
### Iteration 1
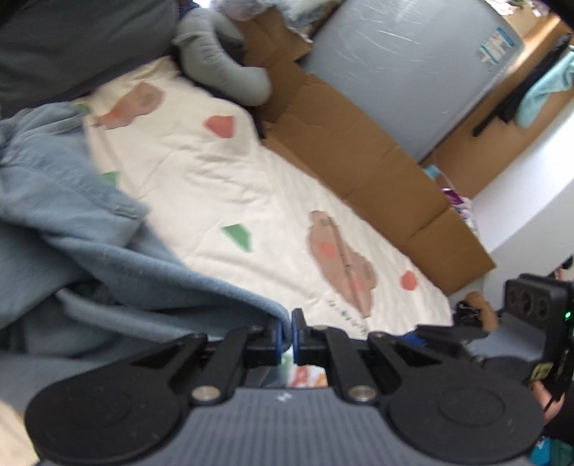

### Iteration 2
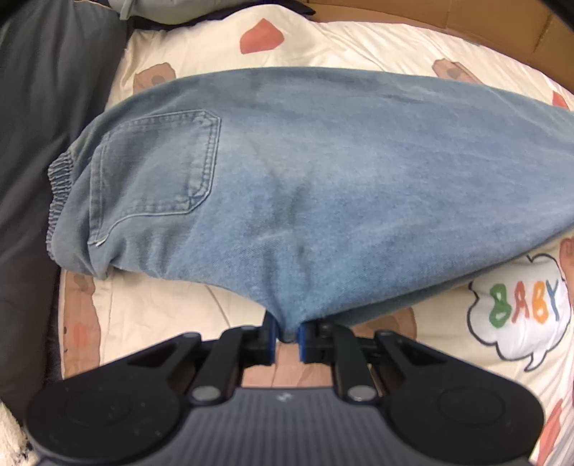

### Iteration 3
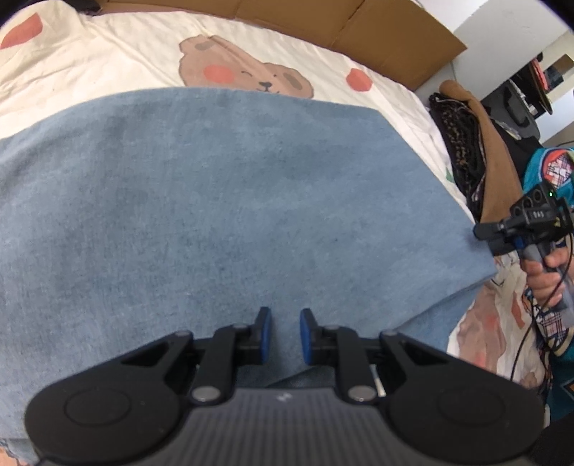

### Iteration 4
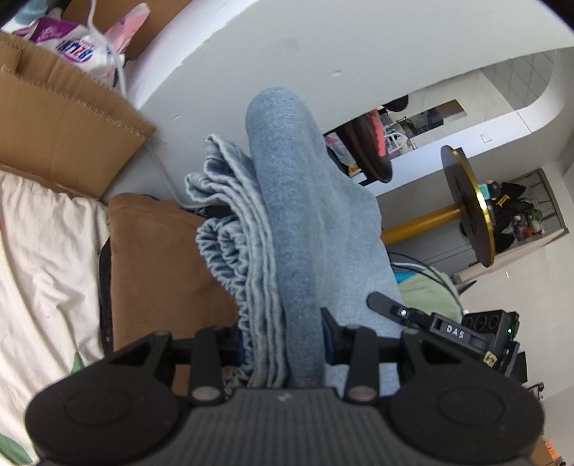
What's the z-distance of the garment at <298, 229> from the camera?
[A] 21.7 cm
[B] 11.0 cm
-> B
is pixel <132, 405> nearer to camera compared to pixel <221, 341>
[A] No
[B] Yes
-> B
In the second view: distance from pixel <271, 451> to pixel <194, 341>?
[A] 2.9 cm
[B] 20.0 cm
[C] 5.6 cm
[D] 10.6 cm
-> C
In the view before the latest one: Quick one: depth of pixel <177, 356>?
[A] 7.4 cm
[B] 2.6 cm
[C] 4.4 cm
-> A
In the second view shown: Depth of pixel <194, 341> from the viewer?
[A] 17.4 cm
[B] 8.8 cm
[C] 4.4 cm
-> B
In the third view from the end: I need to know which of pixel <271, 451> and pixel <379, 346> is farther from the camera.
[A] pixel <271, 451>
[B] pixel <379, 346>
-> B
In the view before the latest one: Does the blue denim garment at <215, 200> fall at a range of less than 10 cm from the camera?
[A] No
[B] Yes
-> A
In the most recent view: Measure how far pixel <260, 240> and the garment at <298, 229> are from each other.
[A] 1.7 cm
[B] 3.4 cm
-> A
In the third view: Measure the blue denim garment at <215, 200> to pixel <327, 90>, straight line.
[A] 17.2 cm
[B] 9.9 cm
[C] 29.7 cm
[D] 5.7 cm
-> C
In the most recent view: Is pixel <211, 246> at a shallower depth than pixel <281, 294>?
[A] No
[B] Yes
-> A
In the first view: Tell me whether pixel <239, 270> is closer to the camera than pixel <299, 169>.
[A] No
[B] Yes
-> B
